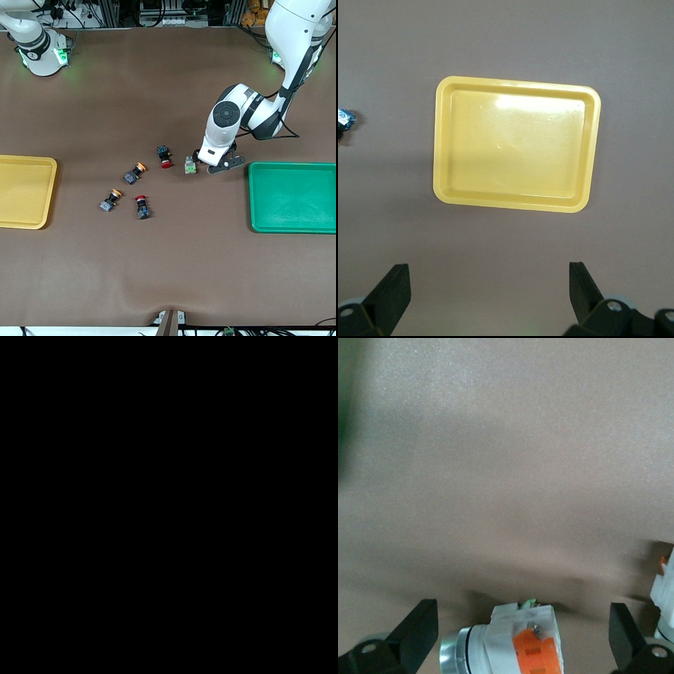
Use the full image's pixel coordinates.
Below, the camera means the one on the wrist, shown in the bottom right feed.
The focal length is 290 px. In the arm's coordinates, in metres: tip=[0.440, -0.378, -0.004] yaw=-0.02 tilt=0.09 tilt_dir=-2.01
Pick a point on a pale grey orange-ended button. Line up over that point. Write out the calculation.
Pale grey orange-ended button: pixel (514, 653)
Going straight down, the gripper lands at: (524, 620)
Gap right in the image ~ -0.003 m
Gap up in the image ~ -0.005 m
Image right, in the arm's axes = (cos(yaw), sin(yaw)) = (cos(-0.02), sin(-0.02)) = (1.000, -0.020)
Image up, in the arm's axes = (-sin(yaw), cos(yaw)) = (0.020, 1.000)
Move = gap right * image right + gap up * image up = -0.003 * (1.000, -0.020) + (-0.005) * (0.020, 1.000) = (-0.003, -0.005) m
New position = tip + move = (0.440, -0.378) + (-0.003, -0.005) = (0.437, -0.383) m
Distance to move = sqrt((-0.003)**2 + (-0.005)**2) = 0.006 m
Lined up already (within 0.02 m)? 0.006 < 0.02, so yes
